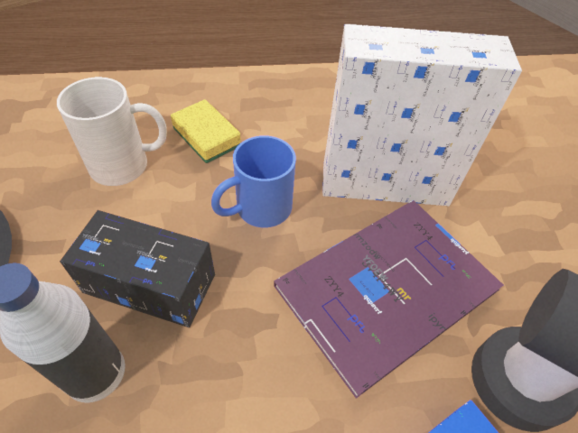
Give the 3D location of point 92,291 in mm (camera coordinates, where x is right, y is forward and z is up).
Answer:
(-212, 478, -82)

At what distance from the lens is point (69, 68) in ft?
6.737

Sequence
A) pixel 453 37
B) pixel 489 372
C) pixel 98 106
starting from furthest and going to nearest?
1. pixel 98 106
2. pixel 453 37
3. pixel 489 372

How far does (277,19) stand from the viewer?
2382mm

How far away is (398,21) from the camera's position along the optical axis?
2422mm

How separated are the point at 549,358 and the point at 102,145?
505 mm

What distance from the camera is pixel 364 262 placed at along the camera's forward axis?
516 mm

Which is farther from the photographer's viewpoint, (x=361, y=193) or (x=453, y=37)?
(x=361, y=193)

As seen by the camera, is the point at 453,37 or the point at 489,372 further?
the point at 453,37

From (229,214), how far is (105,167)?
17.2 centimetres

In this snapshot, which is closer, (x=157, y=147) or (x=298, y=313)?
(x=298, y=313)

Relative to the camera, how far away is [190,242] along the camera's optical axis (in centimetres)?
45.6

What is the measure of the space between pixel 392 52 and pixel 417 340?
0.293 metres

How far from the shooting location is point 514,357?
0.410 m

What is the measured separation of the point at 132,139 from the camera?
1.818 ft

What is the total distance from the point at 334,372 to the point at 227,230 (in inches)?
8.38

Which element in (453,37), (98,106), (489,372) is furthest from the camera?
(98,106)

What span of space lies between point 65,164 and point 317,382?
0.442 metres

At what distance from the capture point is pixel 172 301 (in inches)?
16.86

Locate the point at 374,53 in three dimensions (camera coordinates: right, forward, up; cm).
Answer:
(8.3, 42.7, 15.8)

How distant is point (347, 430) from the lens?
41.9cm

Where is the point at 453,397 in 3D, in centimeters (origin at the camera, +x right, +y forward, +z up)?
(16.5, 44.1, -18.1)

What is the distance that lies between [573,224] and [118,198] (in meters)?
0.596
